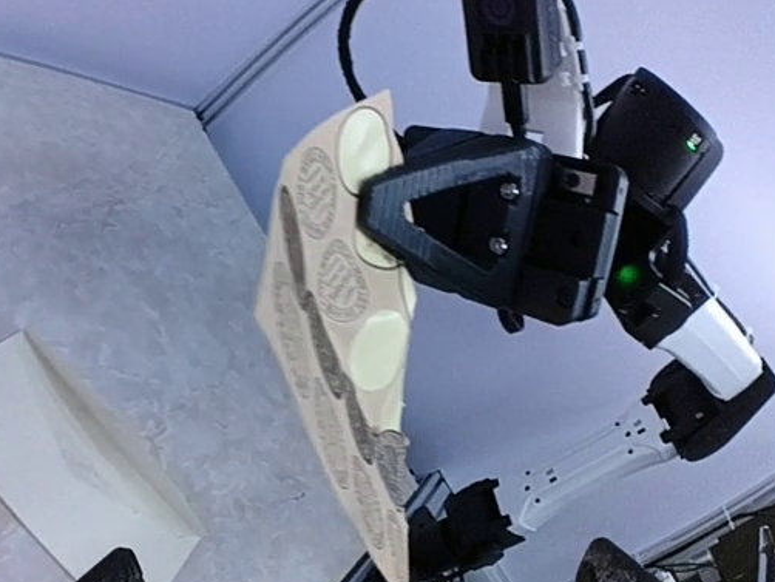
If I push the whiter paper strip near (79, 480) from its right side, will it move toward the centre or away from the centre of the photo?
away from the centre
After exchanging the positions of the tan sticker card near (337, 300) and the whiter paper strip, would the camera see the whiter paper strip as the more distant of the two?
no
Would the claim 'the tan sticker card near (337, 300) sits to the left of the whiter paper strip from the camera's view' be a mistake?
yes
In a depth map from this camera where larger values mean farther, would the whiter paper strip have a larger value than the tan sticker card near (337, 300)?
yes
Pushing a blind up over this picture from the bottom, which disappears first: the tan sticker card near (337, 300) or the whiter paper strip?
the whiter paper strip
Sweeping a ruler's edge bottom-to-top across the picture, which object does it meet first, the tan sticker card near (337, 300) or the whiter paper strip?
the whiter paper strip
